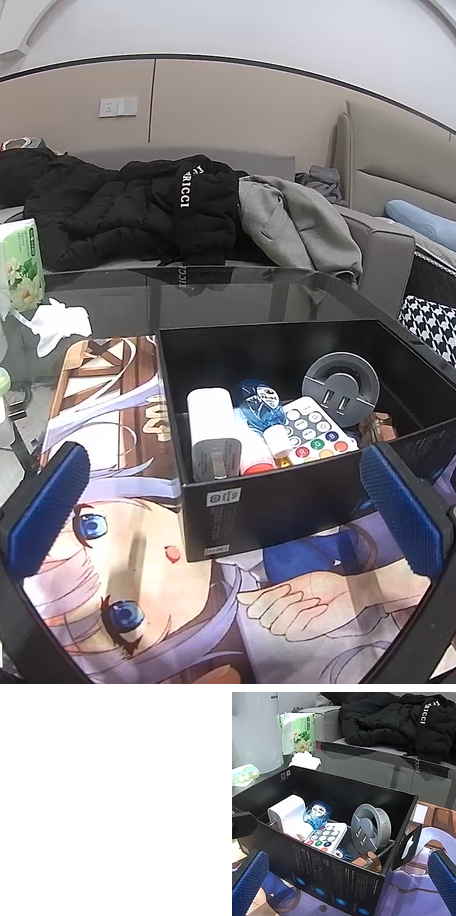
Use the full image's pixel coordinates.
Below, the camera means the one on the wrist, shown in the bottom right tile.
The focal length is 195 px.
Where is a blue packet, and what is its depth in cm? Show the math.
Pixel: (319, 814)
Endpoints: (311, 826), (323, 802)
Apparent span = sqrt((323 - 311)^2 + (826 - 802)^2) = 27 px
Real span: about 3.4 cm
Distance from the camera = focal length * real span / apparent span = 195 * 3.4 / 27 = 24.6 cm
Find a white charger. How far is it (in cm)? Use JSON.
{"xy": [289, 811], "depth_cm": 22.7}
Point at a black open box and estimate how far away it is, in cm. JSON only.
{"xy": [339, 882], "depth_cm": 13.6}
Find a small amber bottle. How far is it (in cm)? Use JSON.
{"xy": [370, 860], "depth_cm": 18.3}
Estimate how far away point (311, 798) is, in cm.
27.4
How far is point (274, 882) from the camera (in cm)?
18.2
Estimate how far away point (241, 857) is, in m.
0.206
